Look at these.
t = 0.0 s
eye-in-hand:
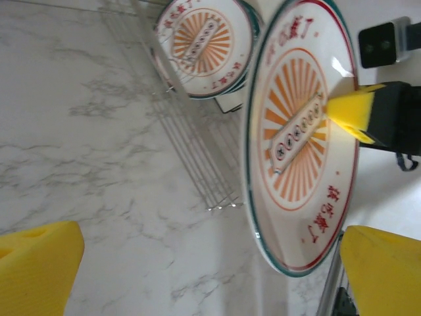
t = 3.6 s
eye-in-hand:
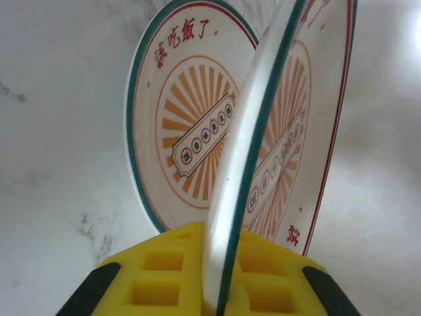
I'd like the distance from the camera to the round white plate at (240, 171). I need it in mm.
55 millimeters.
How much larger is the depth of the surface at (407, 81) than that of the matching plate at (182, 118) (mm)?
108 millimeters.
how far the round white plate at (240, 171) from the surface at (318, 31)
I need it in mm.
107 millimeters.
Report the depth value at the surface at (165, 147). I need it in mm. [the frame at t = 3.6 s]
175 millimeters.
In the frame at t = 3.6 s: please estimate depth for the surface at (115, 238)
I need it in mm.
151 millimeters.
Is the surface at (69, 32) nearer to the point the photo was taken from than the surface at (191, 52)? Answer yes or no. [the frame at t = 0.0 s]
Yes.
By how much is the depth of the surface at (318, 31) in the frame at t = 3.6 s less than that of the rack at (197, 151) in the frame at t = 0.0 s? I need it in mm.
345 millimeters.
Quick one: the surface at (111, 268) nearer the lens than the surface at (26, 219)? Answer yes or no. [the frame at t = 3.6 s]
Yes.
